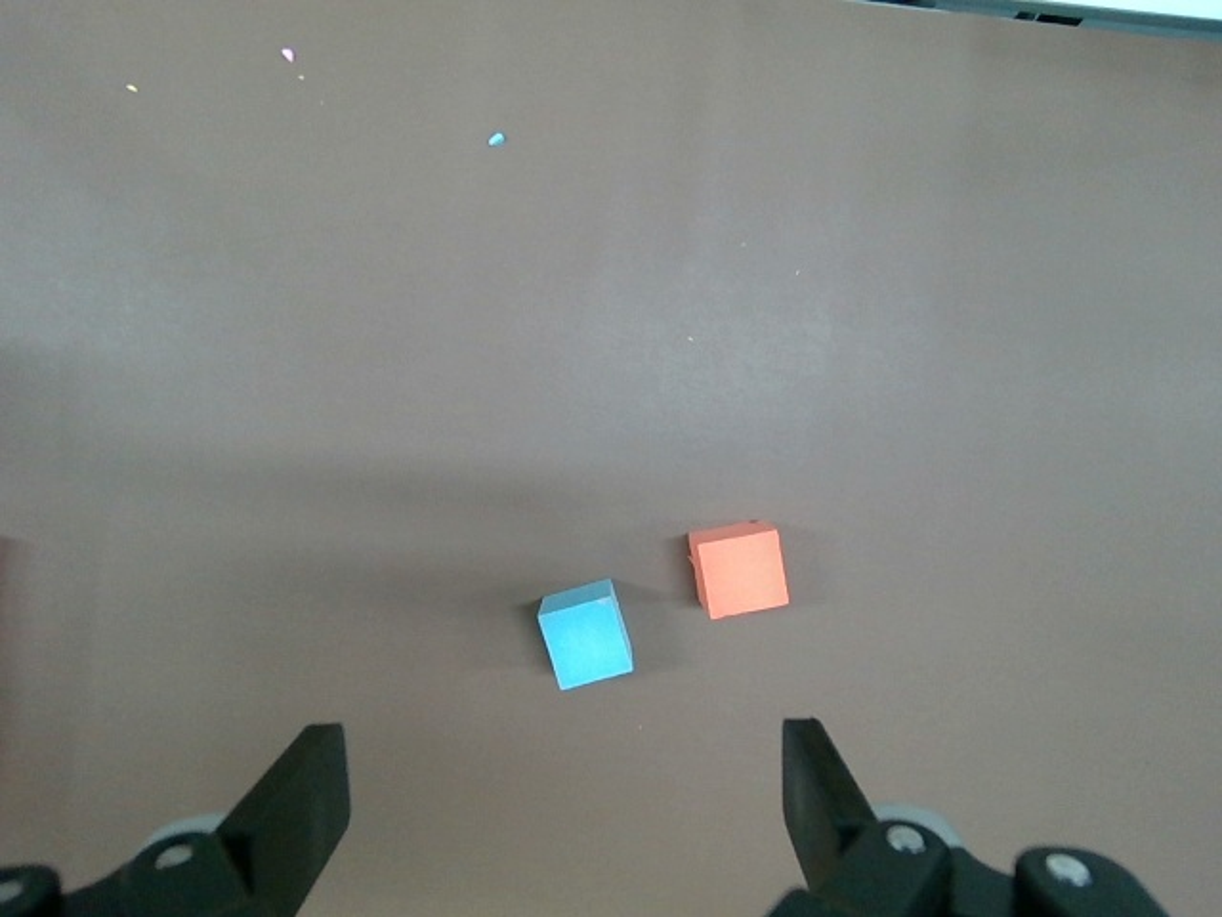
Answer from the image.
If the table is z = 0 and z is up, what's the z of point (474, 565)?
Approximately 0.0 in
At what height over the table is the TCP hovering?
Approximately 17.6 in
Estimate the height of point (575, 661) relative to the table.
Approximately 2.2 in
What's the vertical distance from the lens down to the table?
Approximately 23.9 in
